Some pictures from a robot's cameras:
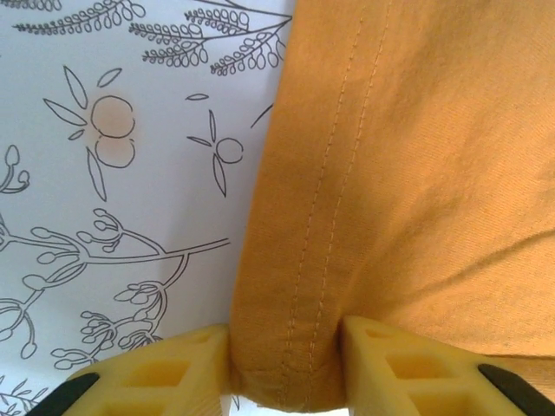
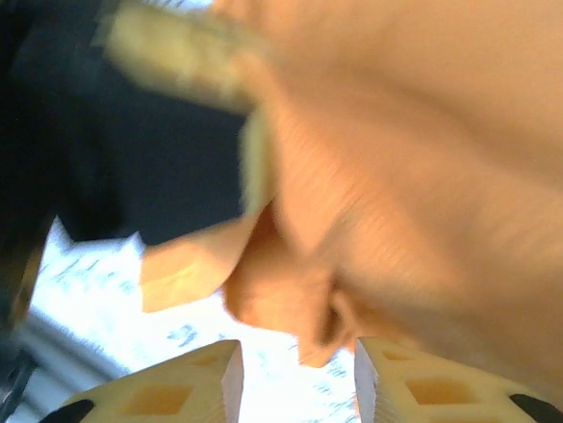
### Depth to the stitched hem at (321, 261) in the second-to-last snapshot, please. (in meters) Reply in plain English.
Maybe 0.084 m.

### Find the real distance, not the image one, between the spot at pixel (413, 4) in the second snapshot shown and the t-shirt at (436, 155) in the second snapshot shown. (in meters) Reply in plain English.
They're about 0.127 m apart.

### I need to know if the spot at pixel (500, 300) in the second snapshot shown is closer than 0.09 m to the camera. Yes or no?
No

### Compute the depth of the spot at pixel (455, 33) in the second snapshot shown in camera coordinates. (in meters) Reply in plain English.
0.252 m or so.

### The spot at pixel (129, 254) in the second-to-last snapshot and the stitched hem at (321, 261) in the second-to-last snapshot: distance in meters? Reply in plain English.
It's about 0.049 m.

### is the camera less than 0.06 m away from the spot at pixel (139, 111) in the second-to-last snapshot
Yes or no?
No

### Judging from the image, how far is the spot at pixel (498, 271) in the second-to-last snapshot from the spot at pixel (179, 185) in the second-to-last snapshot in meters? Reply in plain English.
roughly 0.089 m

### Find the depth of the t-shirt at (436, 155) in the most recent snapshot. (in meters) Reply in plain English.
Estimated at 0.232 m.

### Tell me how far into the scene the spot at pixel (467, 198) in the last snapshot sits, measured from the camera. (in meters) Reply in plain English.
Its depth is about 0.216 m.

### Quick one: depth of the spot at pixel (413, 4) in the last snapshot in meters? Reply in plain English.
Somewhere near 0.275 m.

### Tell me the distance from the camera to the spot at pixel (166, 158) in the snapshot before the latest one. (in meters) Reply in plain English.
Roughly 0.084 m from the viewpoint.

